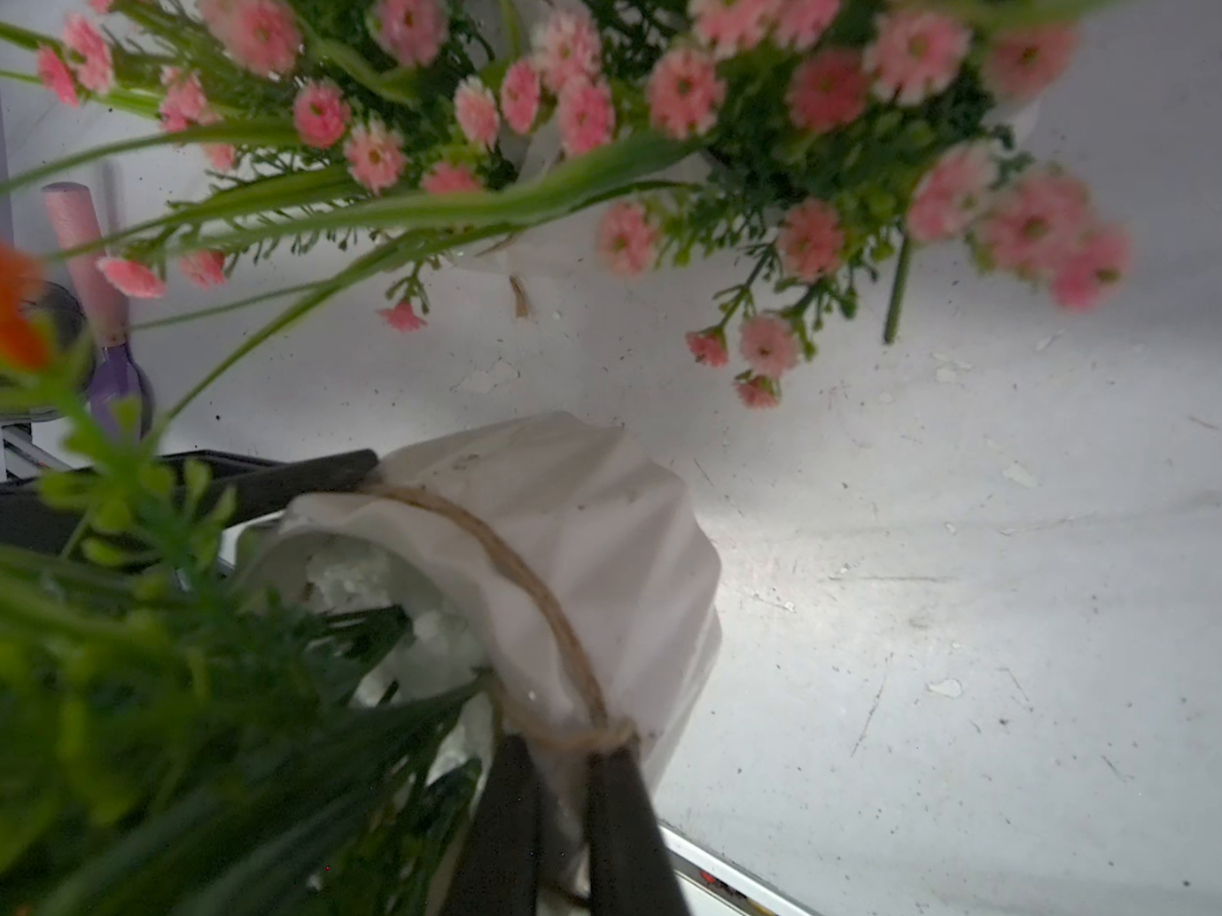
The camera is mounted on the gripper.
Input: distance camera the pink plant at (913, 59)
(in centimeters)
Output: 7.0 cm.
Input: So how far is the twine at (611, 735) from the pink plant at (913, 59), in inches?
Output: 3.6 in.
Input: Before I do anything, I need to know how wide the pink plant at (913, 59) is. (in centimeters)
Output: 1.0 cm.
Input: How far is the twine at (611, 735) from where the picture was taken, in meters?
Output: 0.088 m.
